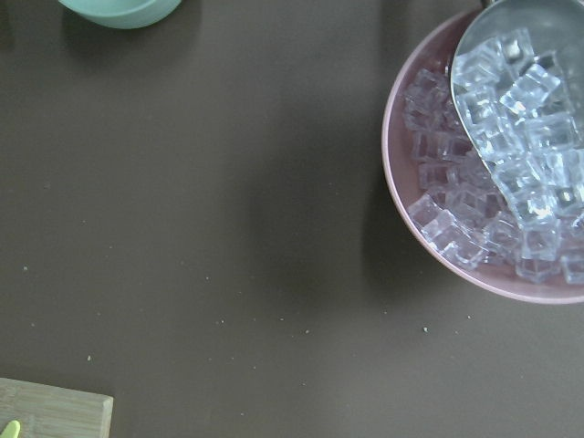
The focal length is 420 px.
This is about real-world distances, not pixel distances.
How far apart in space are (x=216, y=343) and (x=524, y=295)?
239mm

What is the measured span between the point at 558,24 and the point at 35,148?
0.432 m

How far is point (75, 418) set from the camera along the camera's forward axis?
0.350 meters

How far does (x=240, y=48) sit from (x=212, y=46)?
0.027m

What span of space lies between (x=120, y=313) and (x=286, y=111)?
0.231 m

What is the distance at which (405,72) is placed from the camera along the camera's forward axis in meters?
0.275

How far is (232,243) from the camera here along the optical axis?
370mm

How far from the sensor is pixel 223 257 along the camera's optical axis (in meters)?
0.369

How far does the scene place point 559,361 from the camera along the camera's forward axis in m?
0.341

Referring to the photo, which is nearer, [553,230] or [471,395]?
[553,230]

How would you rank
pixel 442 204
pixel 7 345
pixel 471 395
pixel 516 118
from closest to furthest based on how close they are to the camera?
pixel 516 118 < pixel 442 204 < pixel 471 395 < pixel 7 345

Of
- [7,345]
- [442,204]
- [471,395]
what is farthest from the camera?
[7,345]

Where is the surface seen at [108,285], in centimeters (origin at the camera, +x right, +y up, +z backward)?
(-16.4, -6.0, -37.4)

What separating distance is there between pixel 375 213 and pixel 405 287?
0.220 ft

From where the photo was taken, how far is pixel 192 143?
0.382 m

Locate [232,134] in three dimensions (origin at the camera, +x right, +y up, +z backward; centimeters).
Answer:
(-5.5, 7.5, -38.0)

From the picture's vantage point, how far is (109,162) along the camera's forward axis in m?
0.386

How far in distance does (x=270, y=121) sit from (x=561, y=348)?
0.309 metres

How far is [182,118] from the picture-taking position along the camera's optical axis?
0.385 meters

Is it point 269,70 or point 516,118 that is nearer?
point 516,118

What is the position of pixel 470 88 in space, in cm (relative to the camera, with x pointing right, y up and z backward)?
(11.6, 8.5, -27.6)

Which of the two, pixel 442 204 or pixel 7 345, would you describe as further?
pixel 7 345

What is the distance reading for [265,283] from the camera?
36.4 centimetres
